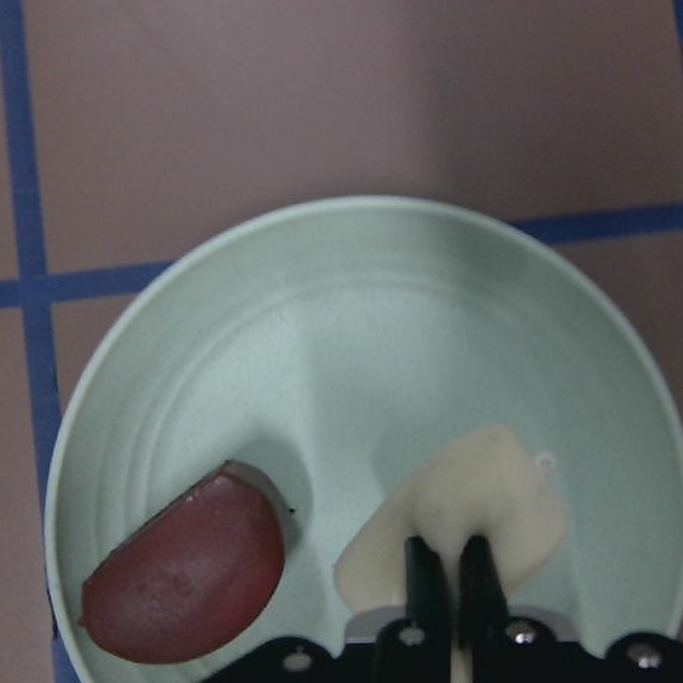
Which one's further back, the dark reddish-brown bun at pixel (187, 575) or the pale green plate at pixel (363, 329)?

pale green plate

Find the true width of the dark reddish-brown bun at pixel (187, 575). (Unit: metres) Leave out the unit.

0.041

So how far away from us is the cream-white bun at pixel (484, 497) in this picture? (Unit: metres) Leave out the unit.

0.203

